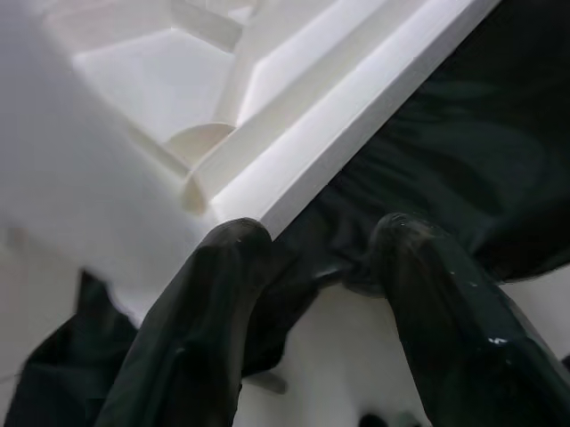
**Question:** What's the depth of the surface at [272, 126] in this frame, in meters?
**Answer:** approx. 0.182 m

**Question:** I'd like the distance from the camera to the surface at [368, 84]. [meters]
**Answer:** approx. 0.193 m

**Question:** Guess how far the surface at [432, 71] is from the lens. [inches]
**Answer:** approx. 8.9 in

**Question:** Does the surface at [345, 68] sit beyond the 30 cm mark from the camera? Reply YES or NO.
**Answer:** NO

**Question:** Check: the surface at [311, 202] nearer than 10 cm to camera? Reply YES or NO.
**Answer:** NO

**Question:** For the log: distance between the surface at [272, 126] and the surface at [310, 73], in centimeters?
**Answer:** approx. 4.5 cm

